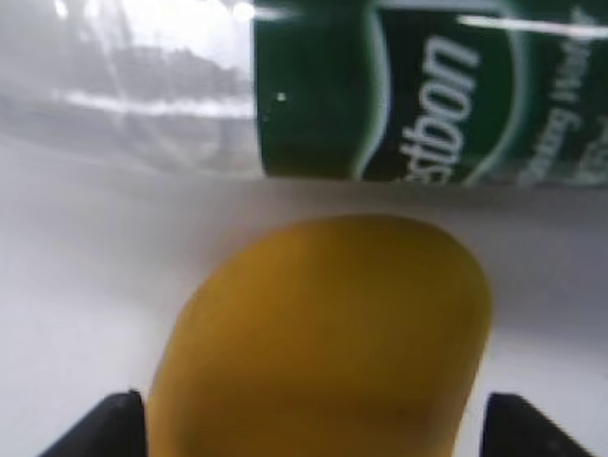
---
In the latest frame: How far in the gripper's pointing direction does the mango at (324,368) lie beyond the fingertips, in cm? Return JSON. {"estimate_cm": 1.8}
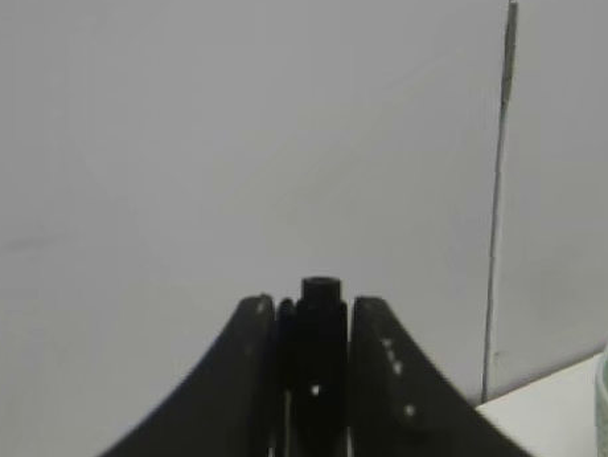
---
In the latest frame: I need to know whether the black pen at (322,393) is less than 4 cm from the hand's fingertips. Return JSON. {"estimate": true}
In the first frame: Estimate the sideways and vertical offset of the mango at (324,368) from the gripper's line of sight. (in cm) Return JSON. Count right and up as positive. {"right_cm": 0.3, "up_cm": 0.4}
